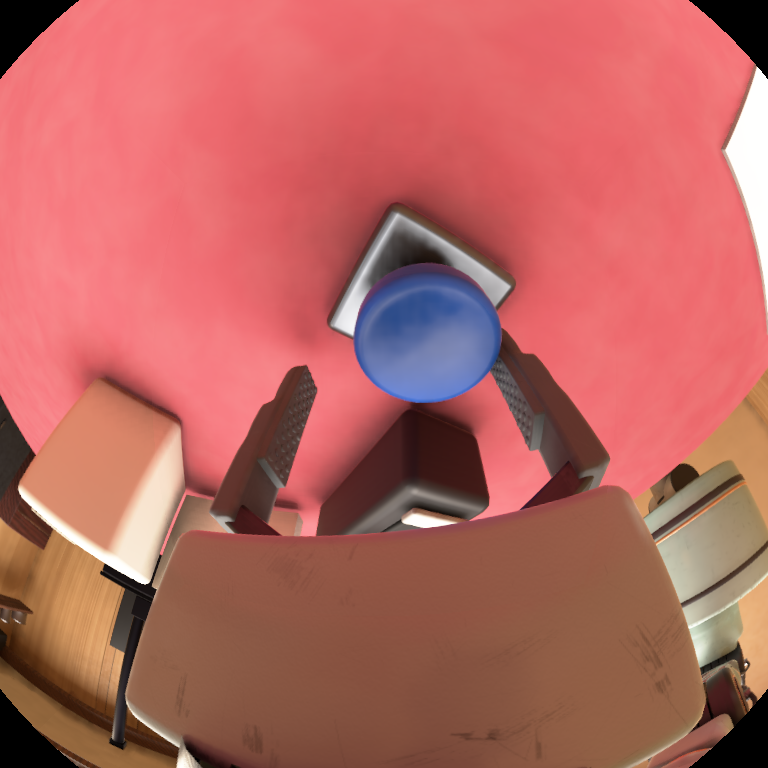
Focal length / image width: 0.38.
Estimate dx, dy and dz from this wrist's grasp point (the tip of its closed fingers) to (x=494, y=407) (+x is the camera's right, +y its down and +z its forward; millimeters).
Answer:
(66, 26, 46)

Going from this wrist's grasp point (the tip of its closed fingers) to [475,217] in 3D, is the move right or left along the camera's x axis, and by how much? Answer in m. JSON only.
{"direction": "right", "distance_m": 0.035}

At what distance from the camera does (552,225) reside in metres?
0.11

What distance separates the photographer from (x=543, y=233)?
11.2 centimetres

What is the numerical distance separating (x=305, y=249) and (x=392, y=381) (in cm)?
7.4

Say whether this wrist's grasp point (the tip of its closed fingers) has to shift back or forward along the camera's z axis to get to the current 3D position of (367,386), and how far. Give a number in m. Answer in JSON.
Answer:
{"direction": "forward", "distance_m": 0.039}

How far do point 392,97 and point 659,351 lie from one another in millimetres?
223

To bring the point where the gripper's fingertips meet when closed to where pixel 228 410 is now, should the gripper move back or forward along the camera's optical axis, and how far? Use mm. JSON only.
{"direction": "forward", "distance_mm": 57}

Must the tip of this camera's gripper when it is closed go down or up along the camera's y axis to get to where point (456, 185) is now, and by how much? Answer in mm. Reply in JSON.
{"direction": "up", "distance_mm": 73}

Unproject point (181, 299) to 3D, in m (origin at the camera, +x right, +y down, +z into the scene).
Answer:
(-0.116, -0.048, 0.137)

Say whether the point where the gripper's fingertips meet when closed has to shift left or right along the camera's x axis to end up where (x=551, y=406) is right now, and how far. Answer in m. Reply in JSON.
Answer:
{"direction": "right", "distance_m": 0.041}

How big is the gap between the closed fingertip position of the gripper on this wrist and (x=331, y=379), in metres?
0.05

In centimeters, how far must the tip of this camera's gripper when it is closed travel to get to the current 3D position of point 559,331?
9.5

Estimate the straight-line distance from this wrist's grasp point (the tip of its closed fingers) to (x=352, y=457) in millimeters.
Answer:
110

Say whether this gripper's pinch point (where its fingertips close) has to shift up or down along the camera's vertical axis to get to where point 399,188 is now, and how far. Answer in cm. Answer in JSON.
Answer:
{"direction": "up", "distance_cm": 7.1}

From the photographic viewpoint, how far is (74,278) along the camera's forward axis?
0.390 feet

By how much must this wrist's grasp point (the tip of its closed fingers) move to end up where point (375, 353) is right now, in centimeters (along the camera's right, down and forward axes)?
(-0.8, 0.0, -3.5)

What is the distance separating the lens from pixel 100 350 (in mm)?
159

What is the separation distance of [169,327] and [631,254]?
0.27 meters

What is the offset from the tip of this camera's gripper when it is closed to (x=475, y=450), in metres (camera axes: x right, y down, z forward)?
(0.053, 0.053, 0.043)
